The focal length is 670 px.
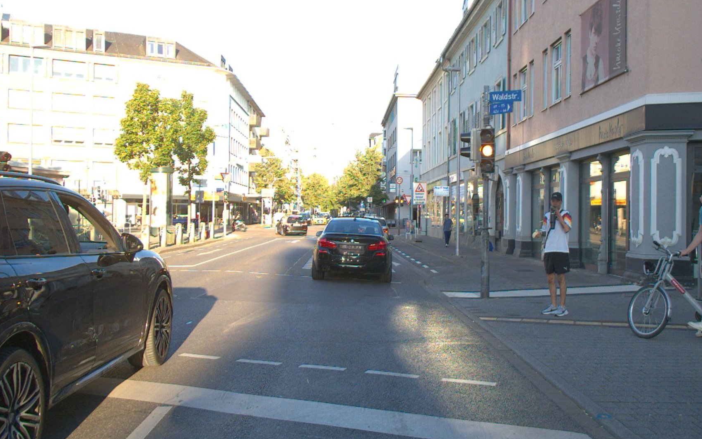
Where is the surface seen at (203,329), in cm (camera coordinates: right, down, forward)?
(-188, 134, 862)

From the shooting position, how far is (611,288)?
13855mm

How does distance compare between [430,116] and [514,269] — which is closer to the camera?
[514,269]

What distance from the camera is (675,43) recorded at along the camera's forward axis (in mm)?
14194

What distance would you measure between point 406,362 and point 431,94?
4521cm

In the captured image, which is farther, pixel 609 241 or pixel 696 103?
pixel 609 241

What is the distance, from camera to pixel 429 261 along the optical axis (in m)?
23.2

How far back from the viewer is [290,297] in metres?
12.2

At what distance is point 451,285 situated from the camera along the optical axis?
1493 centimetres

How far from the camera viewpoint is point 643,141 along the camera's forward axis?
47.7 feet

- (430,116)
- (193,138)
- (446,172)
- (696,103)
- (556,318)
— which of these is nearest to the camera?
(556,318)

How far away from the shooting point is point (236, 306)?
35.3 ft

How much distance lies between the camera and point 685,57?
14.1 m

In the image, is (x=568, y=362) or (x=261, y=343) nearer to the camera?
(x=568, y=362)

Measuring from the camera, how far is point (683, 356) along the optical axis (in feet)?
23.4

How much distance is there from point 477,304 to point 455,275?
18.6 ft

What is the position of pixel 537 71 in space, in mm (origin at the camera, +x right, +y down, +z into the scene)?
(6390, -4826, 22706)

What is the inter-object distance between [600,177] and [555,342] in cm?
1119

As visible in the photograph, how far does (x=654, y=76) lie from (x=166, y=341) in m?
12.1

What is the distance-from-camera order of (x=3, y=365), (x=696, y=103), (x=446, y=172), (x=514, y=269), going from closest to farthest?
(x=3, y=365) < (x=696, y=103) < (x=514, y=269) < (x=446, y=172)

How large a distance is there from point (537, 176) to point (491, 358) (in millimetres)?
18294

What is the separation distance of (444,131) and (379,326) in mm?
36202

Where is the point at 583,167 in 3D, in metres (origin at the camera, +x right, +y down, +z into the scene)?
(6.75, -1.45, 19.25)
